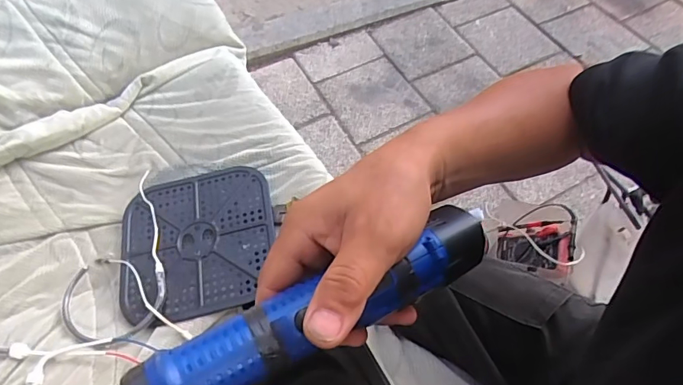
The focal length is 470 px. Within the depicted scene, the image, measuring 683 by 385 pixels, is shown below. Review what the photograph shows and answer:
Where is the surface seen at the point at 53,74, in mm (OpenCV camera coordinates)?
(-470, -193, 764)

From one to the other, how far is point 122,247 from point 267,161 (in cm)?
23.7

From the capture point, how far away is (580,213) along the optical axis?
44.26 inches

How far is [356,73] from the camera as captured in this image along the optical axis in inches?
52.65

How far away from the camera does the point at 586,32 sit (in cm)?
144.2

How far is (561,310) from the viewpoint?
0.508m

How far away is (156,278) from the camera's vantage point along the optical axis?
63.1cm

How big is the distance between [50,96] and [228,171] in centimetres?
32.2

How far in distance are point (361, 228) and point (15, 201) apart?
0.631 meters

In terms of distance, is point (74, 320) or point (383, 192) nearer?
point (383, 192)

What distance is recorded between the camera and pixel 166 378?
0.249 meters

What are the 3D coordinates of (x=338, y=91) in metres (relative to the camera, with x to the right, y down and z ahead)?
(-0.007, -0.280, 1.297)

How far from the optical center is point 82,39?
78.7 centimetres

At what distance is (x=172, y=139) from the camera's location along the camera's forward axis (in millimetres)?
749

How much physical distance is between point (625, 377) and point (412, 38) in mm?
1228

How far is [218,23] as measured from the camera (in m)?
0.846

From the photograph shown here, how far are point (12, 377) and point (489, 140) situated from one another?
580mm

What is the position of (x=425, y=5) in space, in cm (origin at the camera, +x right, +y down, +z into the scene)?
(26.5, -59.2, 147.8)

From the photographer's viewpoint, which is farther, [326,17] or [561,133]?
[326,17]

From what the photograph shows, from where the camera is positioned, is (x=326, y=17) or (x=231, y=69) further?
(x=326, y=17)

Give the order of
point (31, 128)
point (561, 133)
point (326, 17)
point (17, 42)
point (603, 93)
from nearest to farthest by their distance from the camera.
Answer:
point (603, 93)
point (561, 133)
point (31, 128)
point (17, 42)
point (326, 17)

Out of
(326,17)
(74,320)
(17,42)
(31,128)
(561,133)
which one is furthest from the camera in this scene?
(326,17)

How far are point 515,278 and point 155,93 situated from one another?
2.045ft
